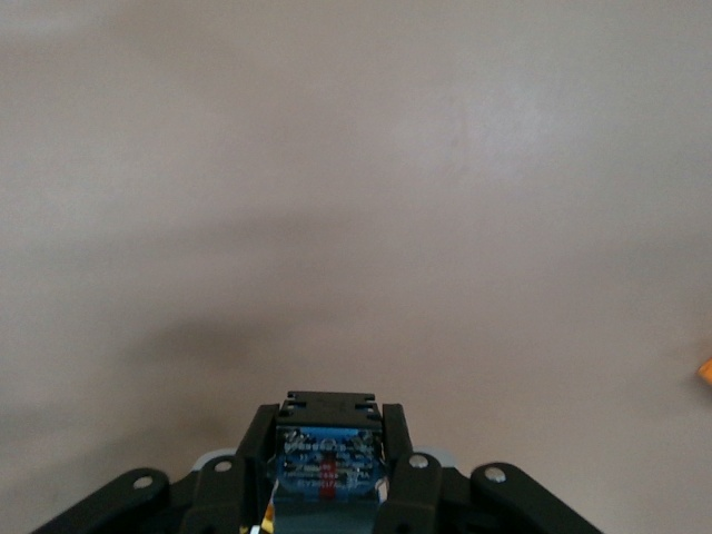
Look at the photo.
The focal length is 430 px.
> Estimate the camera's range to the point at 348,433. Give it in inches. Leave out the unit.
5.4
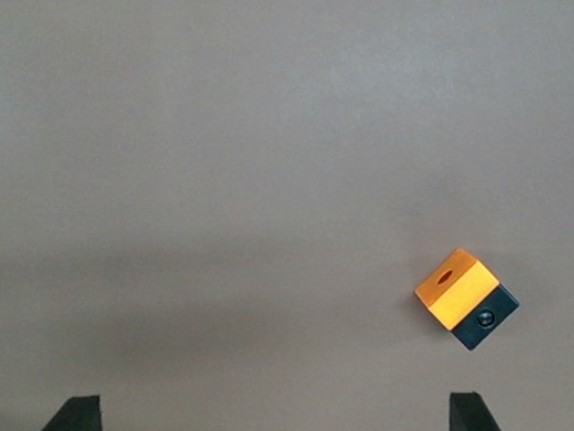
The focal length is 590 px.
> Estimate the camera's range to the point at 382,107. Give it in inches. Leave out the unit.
25.2
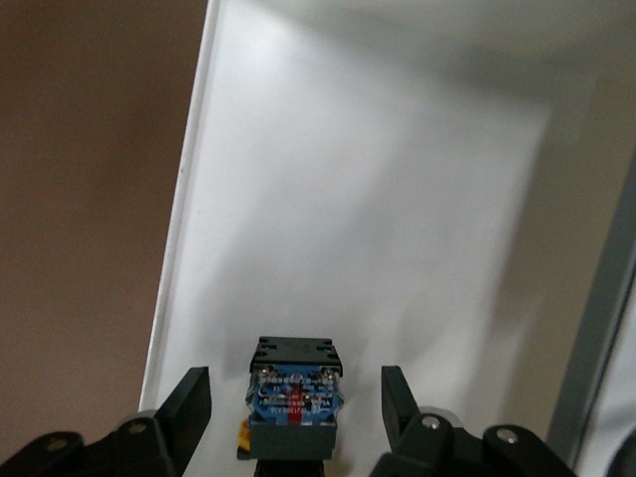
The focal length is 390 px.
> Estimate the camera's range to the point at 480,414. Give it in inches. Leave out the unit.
7.2
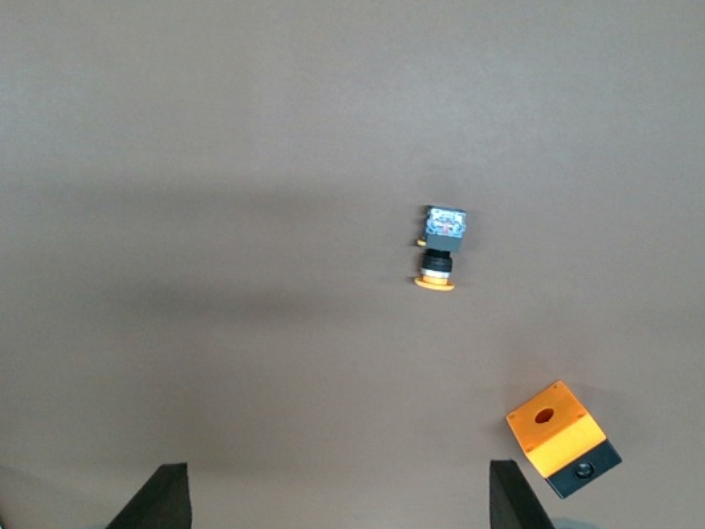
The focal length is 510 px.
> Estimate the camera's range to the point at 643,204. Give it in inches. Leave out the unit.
19.0
